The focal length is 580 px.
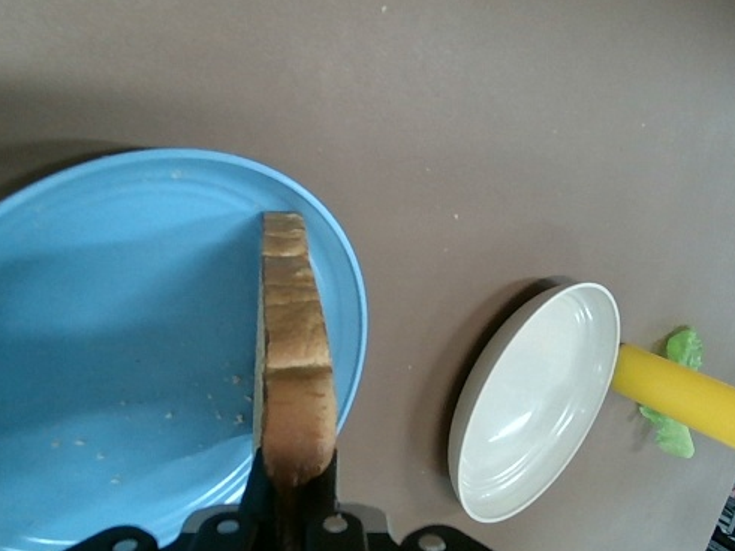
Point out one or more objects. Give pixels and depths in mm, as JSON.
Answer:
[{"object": "blue plate", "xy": [74, 343], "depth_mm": 208}, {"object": "bread slice", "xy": [294, 361], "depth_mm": 142}]

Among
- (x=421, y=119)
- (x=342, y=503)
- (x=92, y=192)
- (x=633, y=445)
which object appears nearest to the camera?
(x=342, y=503)

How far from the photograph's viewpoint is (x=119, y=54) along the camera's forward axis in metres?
0.194

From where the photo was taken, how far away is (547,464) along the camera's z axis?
1.680ft

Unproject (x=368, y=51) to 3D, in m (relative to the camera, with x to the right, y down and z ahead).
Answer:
(0.000, -0.103, 0.263)

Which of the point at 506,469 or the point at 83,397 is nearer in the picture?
the point at 83,397

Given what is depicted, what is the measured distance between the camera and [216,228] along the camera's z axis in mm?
232

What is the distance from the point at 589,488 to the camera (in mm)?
659

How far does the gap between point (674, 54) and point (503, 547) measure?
451 millimetres

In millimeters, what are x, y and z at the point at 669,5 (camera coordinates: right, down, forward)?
(217, -194, 423)

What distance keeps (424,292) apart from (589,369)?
233 millimetres

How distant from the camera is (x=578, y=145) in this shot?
1.333ft

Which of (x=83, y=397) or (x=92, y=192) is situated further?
(x=83, y=397)

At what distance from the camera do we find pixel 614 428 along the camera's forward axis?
25.45 inches

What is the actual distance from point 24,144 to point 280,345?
0.117 m

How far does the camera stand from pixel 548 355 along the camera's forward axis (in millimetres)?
474

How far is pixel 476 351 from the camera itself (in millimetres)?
410

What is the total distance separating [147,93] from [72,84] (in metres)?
0.026
